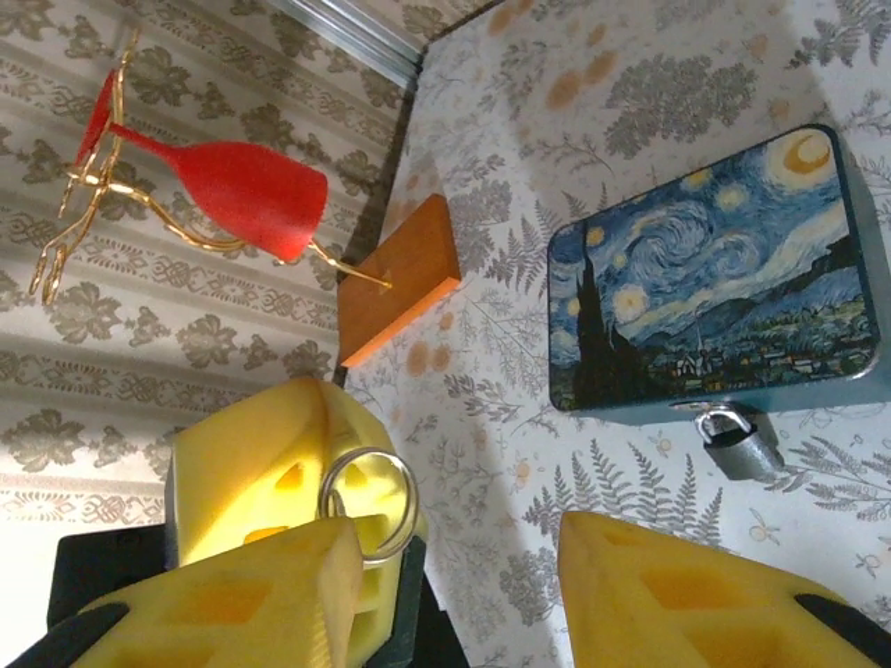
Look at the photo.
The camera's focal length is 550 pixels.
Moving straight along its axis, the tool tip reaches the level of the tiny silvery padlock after 17.3 centimeters.
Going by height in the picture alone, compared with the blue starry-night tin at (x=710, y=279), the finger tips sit lower.
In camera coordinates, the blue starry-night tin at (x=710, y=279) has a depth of 28.3 centimeters.
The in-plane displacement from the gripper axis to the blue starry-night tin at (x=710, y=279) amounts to 13.7 centimeters to the right and 2.2 centimeters down.
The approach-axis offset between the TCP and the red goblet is 35.8 centimeters.
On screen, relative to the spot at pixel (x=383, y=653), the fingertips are higher.
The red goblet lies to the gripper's left.
